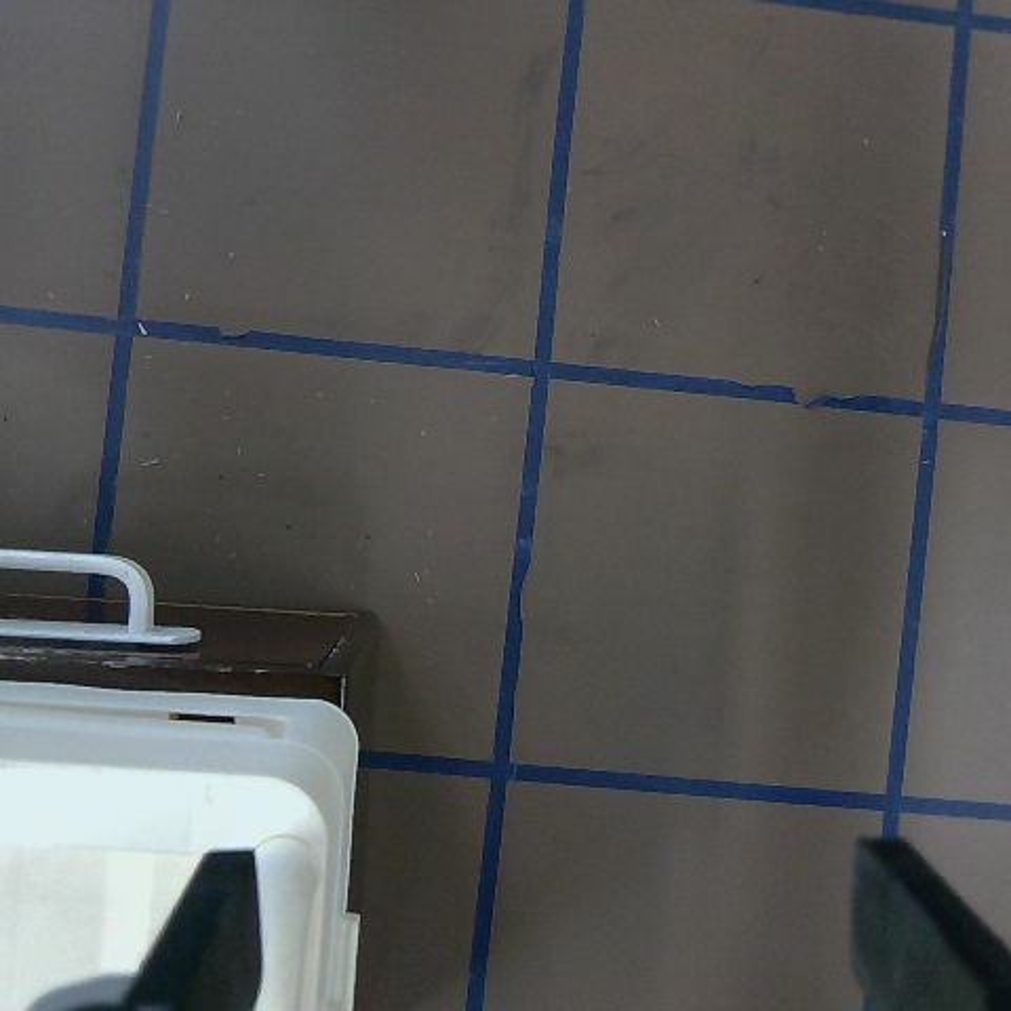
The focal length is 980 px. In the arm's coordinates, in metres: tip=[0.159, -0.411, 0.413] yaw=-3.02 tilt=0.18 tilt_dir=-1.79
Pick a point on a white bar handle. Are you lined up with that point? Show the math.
White bar handle: at (142, 632)
Where the gripper would land: (463, 652)
Gap right in the picture ≈ -0.139 m
Gap up in the picture ≈ 0.024 m
Picture right, in the arm's axes = (cos(yaw), sin(yaw)) = (cos(-3.02), sin(-3.02)) = (-0.993, -0.121)
Picture up, in the arm's axes = (-sin(yaw), cos(yaw)) = (0.121, -0.993)
Move = gap right · picture right + gap up · picture up = -0.139 · (-0.993, -0.121) + 0.024 · (0.121, -0.993) = (0.141, -0.007) m
New position = tip + move = (0.159, -0.411) + (0.141, -0.007) = (0.300, -0.418) m
Length of the move = √(0.141² + (-0.007)²) = 0.141 m
Lined up (within 0.02 m)? 0.141 ≥ 0.02, so no
